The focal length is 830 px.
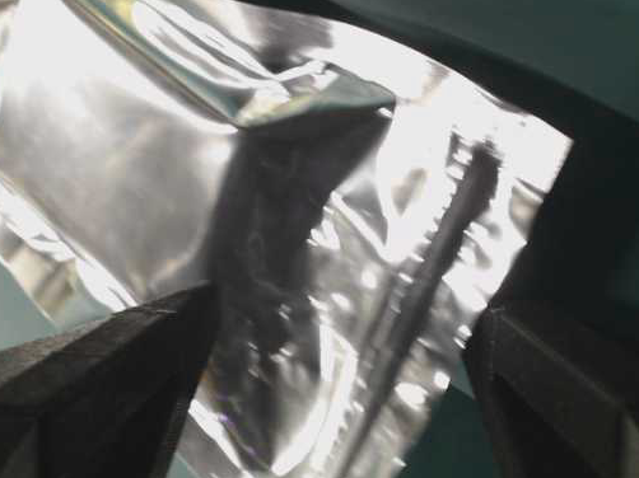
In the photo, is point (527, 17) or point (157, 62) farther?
point (157, 62)

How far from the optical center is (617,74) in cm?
13.8

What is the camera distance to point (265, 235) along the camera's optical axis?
7.47 inches

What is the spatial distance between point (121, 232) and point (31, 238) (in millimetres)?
46

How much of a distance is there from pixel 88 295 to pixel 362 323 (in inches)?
3.82

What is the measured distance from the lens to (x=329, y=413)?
180 mm

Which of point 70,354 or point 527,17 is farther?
point 527,17

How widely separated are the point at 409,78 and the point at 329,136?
0.88 inches

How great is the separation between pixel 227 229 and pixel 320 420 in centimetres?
5.0

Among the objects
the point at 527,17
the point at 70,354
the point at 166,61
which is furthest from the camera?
the point at 166,61

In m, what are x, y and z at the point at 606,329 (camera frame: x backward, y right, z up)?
(-0.141, 0.049, -0.016)

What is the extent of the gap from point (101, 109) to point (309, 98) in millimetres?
72

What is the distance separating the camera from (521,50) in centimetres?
14.9

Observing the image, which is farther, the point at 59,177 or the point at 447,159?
the point at 59,177

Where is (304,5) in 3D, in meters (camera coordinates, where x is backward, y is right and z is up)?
(-0.180, -0.003, 0.050)

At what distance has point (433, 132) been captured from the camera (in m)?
0.159

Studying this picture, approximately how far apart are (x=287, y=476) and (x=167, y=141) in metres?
0.086

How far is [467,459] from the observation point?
0.160 meters

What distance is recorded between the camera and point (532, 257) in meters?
0.149

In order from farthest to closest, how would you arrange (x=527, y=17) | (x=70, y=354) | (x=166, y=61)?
(x=166, y=61) → (x=527, y=17) → (x=70, y=354)

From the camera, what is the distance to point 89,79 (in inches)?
8.78

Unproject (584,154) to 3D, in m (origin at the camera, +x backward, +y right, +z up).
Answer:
(-0.142, 0.046, 0.015)

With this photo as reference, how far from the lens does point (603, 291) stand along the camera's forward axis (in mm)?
141
